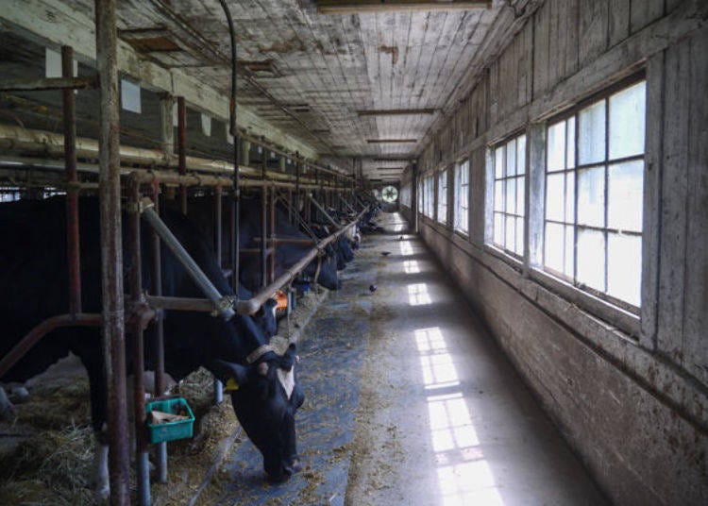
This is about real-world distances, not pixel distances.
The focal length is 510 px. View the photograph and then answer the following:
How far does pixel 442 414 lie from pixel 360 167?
1800 centimetres

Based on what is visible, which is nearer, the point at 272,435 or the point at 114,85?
the point at 114,85

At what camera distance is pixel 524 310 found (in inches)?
200

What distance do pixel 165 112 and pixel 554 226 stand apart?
16.3 ft

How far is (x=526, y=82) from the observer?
4.96 m

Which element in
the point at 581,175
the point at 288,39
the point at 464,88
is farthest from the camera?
the point at 464,88

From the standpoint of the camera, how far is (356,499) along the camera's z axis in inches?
127

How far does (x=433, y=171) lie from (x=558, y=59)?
1085cm

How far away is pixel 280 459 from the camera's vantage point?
3.30 metres

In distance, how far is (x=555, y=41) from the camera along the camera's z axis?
13.3 ft

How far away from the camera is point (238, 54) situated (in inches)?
242

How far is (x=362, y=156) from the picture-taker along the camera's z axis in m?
19.7

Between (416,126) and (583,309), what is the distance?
9.68m

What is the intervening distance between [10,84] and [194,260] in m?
1.70

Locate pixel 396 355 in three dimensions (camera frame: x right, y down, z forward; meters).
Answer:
(0.51, 1.22, 6.05)

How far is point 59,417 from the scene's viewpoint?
413 cm

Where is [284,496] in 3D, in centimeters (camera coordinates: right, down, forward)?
(-44, 156, 326)

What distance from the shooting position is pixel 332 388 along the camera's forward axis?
16.6 ft

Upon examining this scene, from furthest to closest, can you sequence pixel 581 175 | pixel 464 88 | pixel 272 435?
pixel 464 88 > pixel 581 175 > pixel 272 435

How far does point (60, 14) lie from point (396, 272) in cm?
885

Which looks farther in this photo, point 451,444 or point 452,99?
point 452,99

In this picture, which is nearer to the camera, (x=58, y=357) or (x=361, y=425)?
(x=58, y=357)

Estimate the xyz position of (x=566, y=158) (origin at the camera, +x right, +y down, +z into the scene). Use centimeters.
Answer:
(177, -79, 423)
